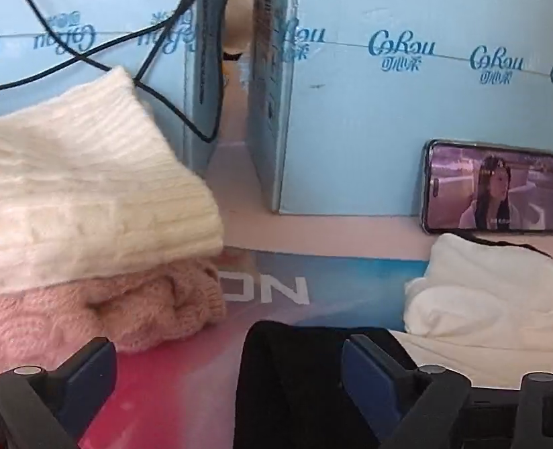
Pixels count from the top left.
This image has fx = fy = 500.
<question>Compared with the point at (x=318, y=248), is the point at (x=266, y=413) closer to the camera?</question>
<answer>Yes.</answer>
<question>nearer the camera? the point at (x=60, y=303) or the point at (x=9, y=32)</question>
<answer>The point at (x=60, y=303).</answer>
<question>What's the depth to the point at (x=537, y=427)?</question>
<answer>7 centimeters.</answer>
